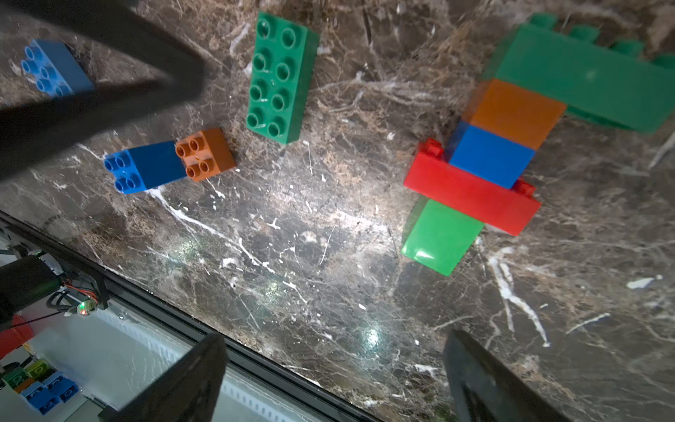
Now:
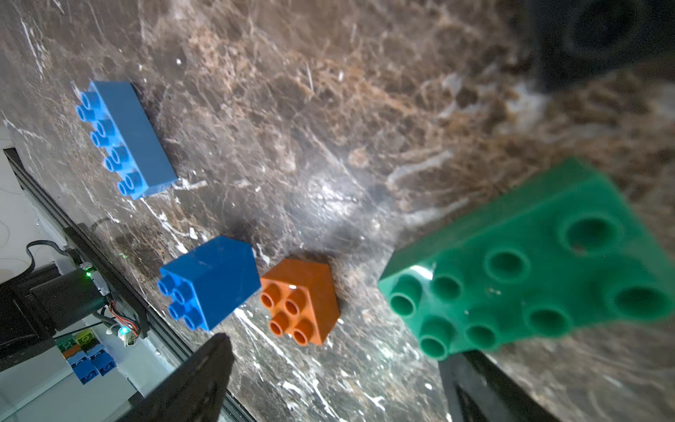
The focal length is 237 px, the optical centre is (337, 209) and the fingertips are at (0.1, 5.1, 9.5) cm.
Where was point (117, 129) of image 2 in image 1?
[59, 73]
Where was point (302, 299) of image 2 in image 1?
[200, 140]
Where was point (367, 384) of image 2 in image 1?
[265, 213]
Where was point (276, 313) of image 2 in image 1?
[191, 164]
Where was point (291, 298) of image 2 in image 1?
[193, 139]
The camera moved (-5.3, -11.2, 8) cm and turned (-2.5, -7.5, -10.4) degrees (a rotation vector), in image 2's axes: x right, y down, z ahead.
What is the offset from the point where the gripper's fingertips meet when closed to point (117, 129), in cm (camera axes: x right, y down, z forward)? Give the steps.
In image 1: (59, 73)
Lens distortion: small
Without the rotation = (59, 73) rotated by (2.5, 7.5, 10.4) degrees = (142, 36)
Parallax in y = 36 − 129 = -93 px
Pixels from centre = 36 − 209 = -173 px
Depth = (focal length × move down − pixels from centre × move ahead) / parallax = (237 × (-11.2) − (-173) × 8) / (-93) = (-2654.4 − (-1384)) / (-93) = -1270.4 / (-93) = 13.7 cm
Right of the camera ≈ -12.8 cm
Down from the camera ≈ -4.4 cm
From the fingertips = (right, down, depth) − fingertips = (-12.8, -4.4, 13.7) − (0.1, 5.1, 9.5) = (-12.9, -9.5, 4.2) cm
Between the fingers? no
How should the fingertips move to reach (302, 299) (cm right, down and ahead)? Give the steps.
In image 1: (200, 140)
Lens distortion: small
Without the rotation = (200, 140) rotated by (2.5, 7.5, 10.4) degrees = (251, 113)
Parallax in y = 113 − 299 = -186 px
Pixels from centre = 113 − 209 = -96 px
Depth = (focal length × move down − pixels from centre × move ahead) / parallax = (237 × (-11.2) − (-96) × 8) / (-186) = (-2654.4 − (-768)) / (-186) = -1886.4 / (-186) = 10.1 cm
Right of the camera ≈ -1.5 cm
Down from the camera ≈ 3.6 cm
From the fingertips = (right, down, depth) − fingertips = (-1.5, 3.6, 10.1) − (0.1, 5.1, 9.5) = (-1.6, -1.5, 0.6) cm
Between the fingers? maybe
